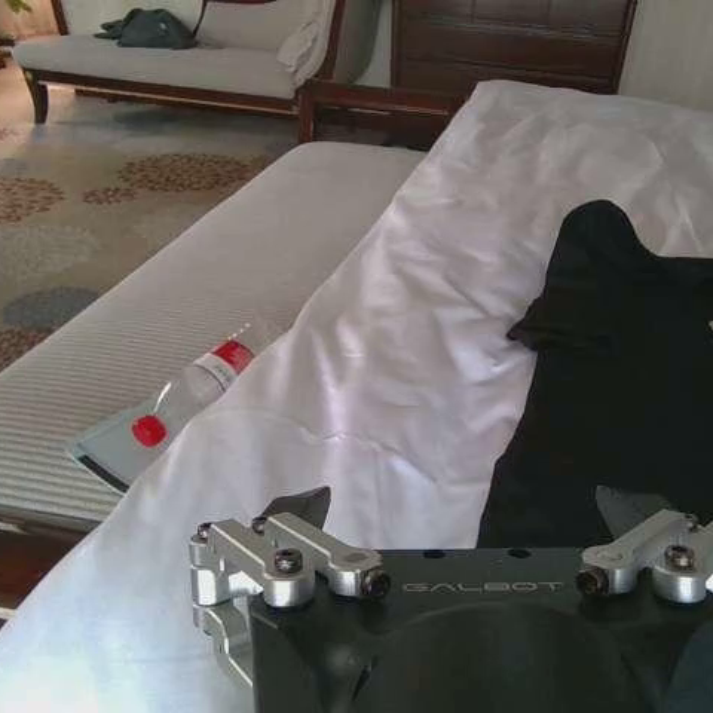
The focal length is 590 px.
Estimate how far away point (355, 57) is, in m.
2.967
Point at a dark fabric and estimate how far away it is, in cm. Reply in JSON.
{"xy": [144, 28], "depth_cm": 312.5}
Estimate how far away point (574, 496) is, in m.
0.383
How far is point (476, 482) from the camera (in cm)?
41.6
